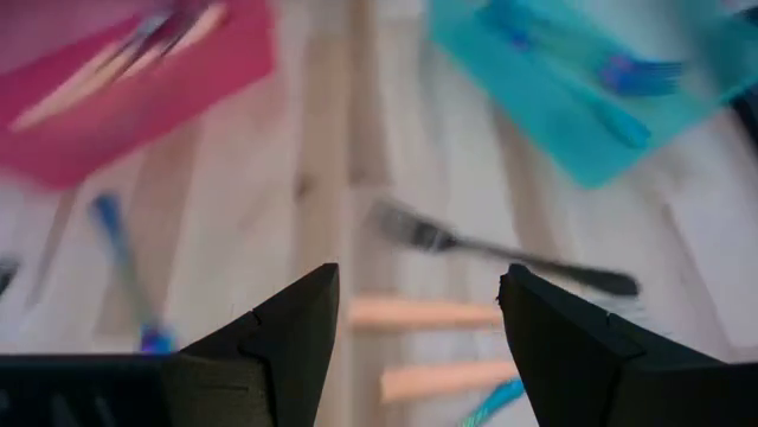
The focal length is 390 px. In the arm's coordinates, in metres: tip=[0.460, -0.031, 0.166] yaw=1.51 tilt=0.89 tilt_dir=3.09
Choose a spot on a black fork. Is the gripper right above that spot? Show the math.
Black fork: at (498, 252)
Spot straight below the gripper: (399, 371)
Error right in the picture ≈ 0.076 m
Error up in the picture ≈ 0.085 m
Picture right, in the arm's axes = (cos(yaw), sin(yaw)) = (cos(1.51), sin(1.51)) = (0.061, 0.998)
Picture up, in the arm's axes = (-sin(yaw), cos(yaw)) = (-0.998, 0.061)
Move = error right · picture right + error up · picture up = 0.076 · (0.061, 0.998) + 0.085 · (-0.998, 0.061) = (-0.080, 0.081) m
Goal = tip + move = (0.460, -0.031) + (-0.080, 0.081) = (0.380, 0.050) m
Distance to move = √((-0.080)² + 0.081²) = 0.114 m
Lined up (within 0.02 m)? 0.114 ≥ 0.02, so no
